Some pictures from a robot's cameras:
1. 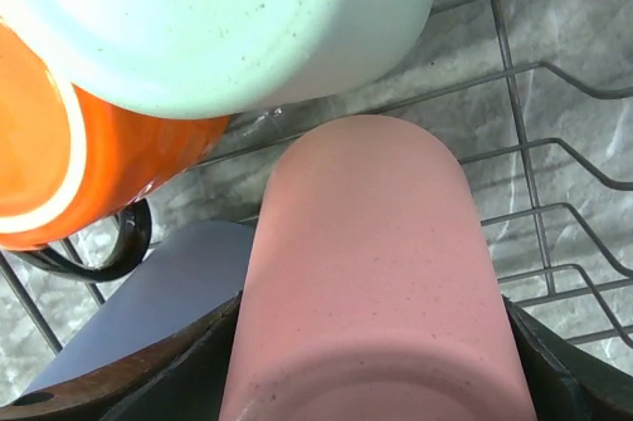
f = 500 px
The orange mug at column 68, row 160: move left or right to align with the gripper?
right
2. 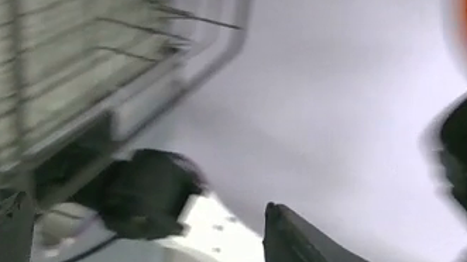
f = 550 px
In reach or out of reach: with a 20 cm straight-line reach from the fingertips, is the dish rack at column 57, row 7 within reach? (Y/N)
N
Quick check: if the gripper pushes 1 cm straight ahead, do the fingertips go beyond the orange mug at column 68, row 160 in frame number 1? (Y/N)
N
